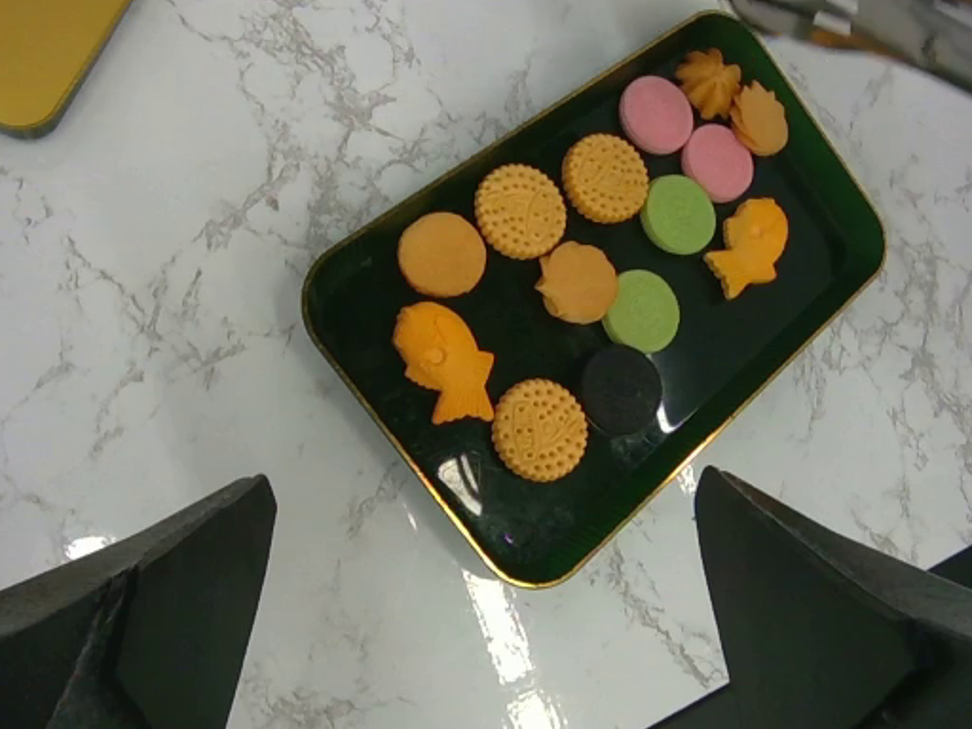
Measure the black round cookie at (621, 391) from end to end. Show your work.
Actual size ≈ 4.4 cm
Opposite edges: (621, 346), (621, 433)
Apparent size = 433 - 346 = 87 px
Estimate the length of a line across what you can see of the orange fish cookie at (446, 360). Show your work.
Actual size ≈ 5.9 cm
Opposite edges: (415, 307), (480, 418)
Apparent size = sqrt((480 - 415)^2 + (418 - 307)^2) = 129 px
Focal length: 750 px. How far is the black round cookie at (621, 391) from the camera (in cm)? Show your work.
Distance from the camera = focal length * actual size / apparent size = 750 * 4.4 / 87 = 37.9 cm
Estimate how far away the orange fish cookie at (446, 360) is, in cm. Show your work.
Distance from the camera = focal length * actual size / apparent size = 750 * 5.9 / 129 = 34.3 cm
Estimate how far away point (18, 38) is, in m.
0.307
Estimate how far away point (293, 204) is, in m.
0.345
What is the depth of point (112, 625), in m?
0.085
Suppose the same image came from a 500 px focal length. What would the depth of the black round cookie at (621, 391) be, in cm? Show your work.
Distance from the camera = focal length * actual size / apparent size = 500 * 4.4 / 87 = 25.3 cm
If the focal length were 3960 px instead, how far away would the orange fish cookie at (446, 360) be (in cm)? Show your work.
Distance from the camera = focal length * actual size / apparent size = 3960 * 5.9 / 129 = 181.1 cm
